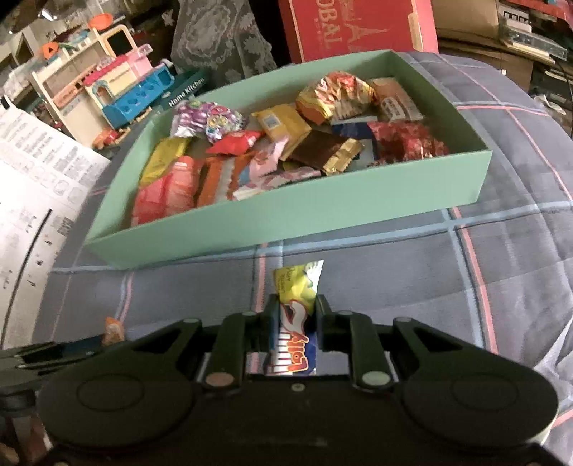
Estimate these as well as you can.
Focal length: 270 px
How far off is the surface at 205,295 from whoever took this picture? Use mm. 211 mm
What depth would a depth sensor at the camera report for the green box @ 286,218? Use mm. 199 mm
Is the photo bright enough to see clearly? Yes, it's well lit
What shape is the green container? It is a long, rectangular, open-topped box.
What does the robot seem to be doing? It seems to be moving a small wrapped snack to or from a box of snacks.
